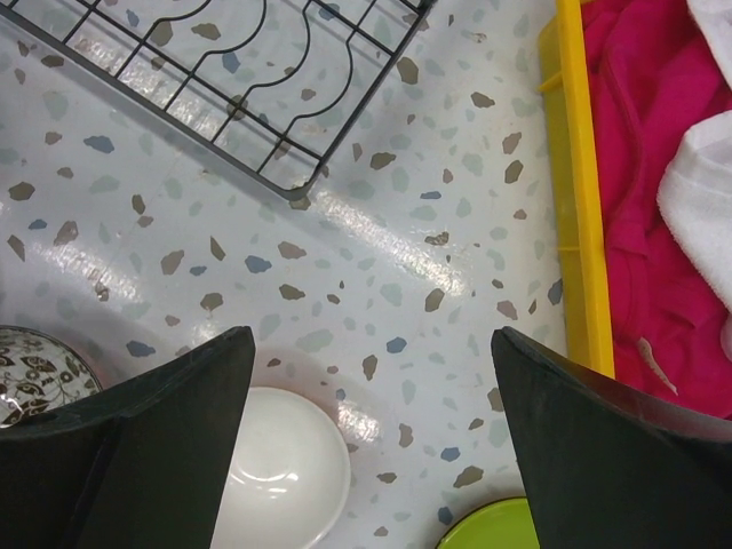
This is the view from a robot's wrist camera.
To back away from the yellow tray seen at x=565, y=88, should the gripper move toward the left or right side of the image? -> left
Once the photo is flipped top to bottom, which side of the frame holds the pink cloth seen at x=657, y=82, left or right? -> right
